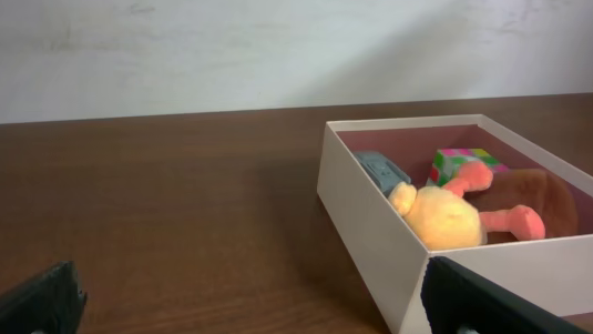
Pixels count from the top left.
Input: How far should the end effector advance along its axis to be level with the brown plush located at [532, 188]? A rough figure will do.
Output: 19 centimeters
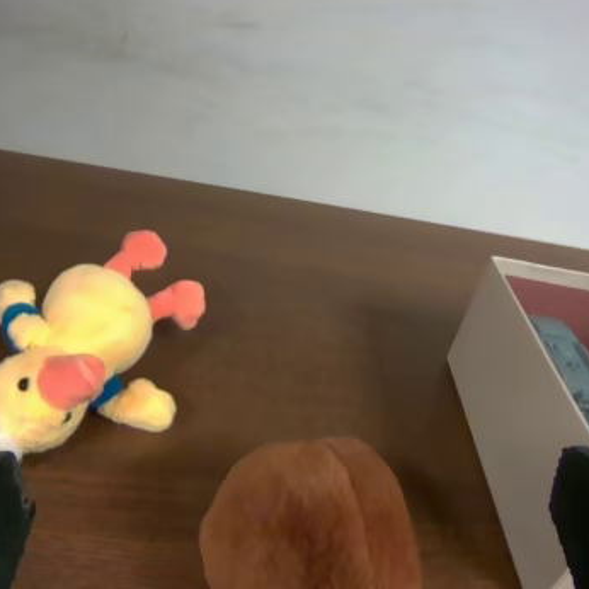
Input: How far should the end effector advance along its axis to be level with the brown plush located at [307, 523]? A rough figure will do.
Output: 6 centimeters
